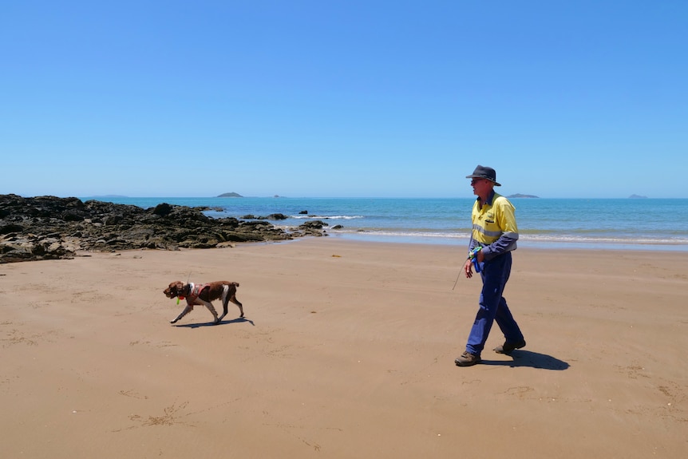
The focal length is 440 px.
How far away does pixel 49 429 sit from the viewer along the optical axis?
339 centimetres

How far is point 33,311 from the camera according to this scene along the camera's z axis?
6707 millimetres

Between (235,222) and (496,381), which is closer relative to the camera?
(496,381)

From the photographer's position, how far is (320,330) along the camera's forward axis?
599cm

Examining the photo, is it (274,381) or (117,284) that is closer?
(274,381)

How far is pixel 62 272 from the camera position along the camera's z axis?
33.9 feet

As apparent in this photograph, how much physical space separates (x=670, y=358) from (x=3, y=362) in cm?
725

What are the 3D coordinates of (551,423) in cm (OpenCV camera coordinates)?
(166, 154, 351)

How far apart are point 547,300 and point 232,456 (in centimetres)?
656

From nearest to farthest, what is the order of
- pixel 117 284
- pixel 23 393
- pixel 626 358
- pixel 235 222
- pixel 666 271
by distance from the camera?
pixel 23 393
pixel 626 358
pixel 117 284
pixel 666 271
pixel 235 222

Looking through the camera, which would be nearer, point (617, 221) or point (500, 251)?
point (500, 251)

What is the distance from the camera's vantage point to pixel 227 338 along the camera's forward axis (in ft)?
18.5

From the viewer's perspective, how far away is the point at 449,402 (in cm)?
387

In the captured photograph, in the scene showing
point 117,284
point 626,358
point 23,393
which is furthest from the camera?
point 117,284

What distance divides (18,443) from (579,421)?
168 inches

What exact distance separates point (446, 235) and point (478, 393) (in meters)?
22.5

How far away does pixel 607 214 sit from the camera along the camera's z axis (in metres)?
50.3

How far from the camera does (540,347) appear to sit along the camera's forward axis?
5.33m

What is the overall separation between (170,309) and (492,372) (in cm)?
502

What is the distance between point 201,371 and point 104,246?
532 inches

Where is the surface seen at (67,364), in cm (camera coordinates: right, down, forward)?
(-292, 142, 465)

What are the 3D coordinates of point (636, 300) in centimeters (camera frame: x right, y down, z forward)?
(524, 127, 789)

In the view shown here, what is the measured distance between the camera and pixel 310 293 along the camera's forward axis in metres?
8.45
